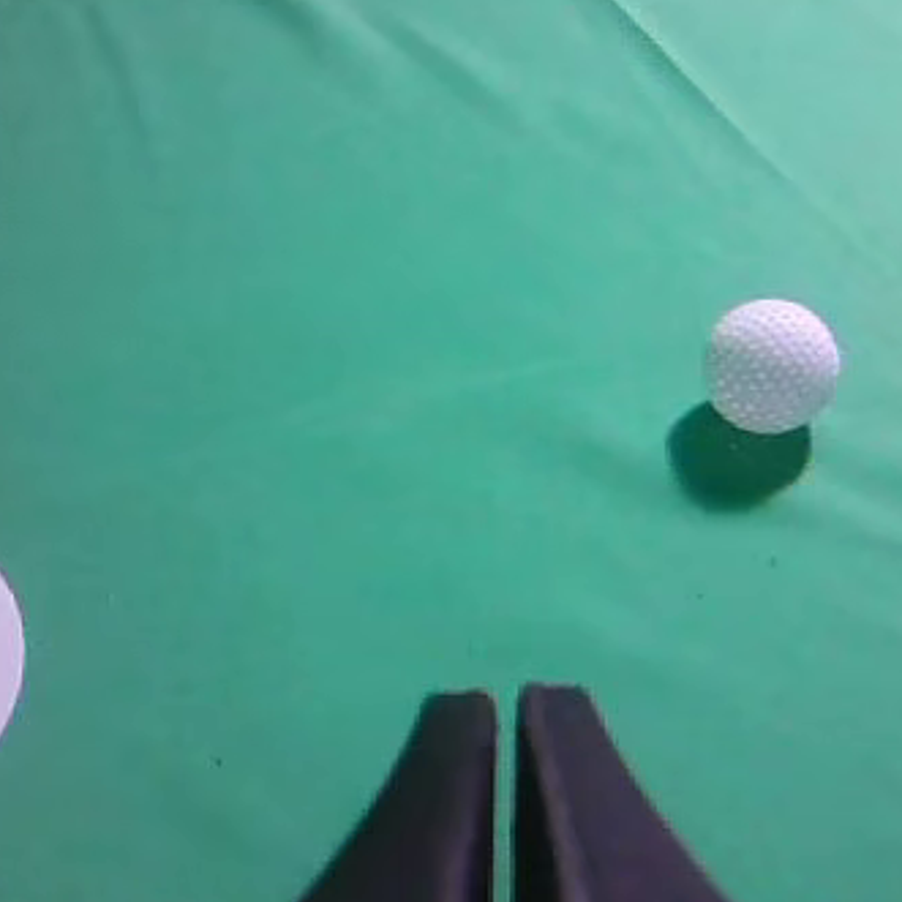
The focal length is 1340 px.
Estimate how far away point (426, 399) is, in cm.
41.7
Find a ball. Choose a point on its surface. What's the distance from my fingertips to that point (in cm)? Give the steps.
Where the fingertips would meet: pixel (512, 792), depth ~ 12.0 cm
Ball: pixel (775, 355), depth ~ 37.8 cm
Forward = object depth - fingertip depth = 37.8 - 12.0 = 25.8 cm
Right of the fingertips ~ 7.9 cm
Down from the fingertips ~ -5.5 cm
Distance = sqrt(forward**2 + right**2 + down**2) = sqrt(25.8**2 + 7.9**2 + (-5.5)**2) = 27.5 cm
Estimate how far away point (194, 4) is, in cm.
61.0
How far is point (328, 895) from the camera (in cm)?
8.3
